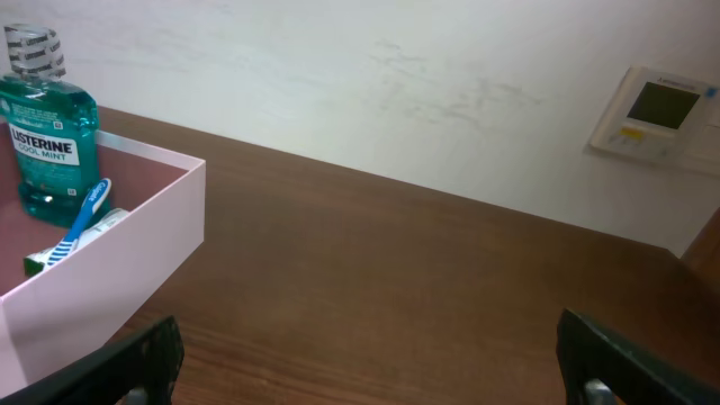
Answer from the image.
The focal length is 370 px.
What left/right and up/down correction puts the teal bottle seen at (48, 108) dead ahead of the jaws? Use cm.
left by 25.0 cm and up by 1.8 cm
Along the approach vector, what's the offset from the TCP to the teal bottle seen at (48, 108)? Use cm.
22.3 cm
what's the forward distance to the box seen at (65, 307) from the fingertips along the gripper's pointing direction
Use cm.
9.6 cm
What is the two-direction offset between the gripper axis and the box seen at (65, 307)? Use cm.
left by 17.3 cm and down by 7.6 cm
